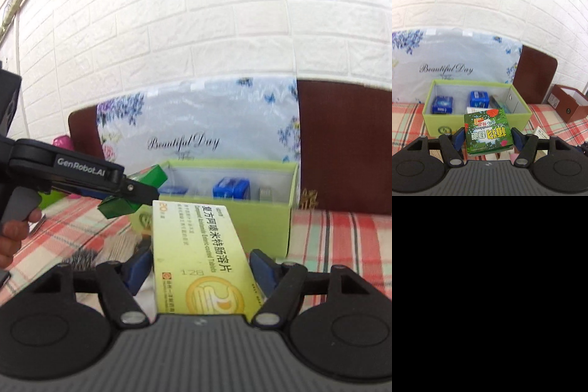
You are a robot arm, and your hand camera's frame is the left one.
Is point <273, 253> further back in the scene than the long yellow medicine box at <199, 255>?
yep
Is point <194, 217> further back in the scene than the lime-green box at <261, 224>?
nope
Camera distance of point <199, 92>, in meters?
0.408
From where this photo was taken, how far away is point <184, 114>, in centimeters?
43.9
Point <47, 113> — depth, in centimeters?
67.3
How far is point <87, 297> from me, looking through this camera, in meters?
0.256
